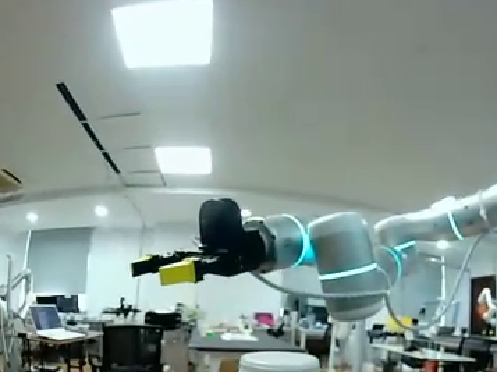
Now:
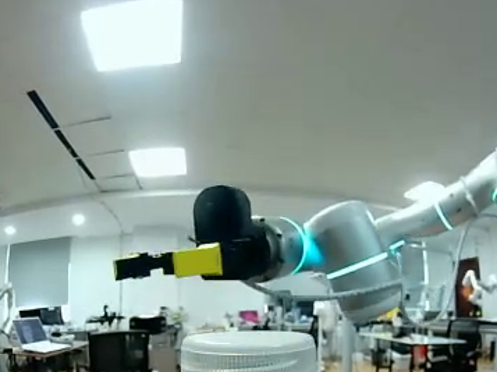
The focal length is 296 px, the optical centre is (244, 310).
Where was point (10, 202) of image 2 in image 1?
[33, 190]
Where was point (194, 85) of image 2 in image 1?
[222, 87]
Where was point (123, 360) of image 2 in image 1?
[136, 353]
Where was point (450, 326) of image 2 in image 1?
[462, 343]
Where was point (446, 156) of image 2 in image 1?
[468, 172]
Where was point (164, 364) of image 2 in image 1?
[176, 360]
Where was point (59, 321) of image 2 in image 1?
[75, 309]
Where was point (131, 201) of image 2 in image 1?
[155, 196]
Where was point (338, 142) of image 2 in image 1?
[363, 152]
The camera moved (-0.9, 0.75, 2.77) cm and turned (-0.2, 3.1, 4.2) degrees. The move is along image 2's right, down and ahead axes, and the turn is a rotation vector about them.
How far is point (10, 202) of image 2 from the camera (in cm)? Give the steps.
In image 1: (33, 190)
Lens distortion: too large to triangulate
Estimated depth: about 282.1 cm
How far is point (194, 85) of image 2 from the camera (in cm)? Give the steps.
In image 1: (222, 87)
Lens distortion: too large to triangulate
Estimated depth: about 156.8 cm
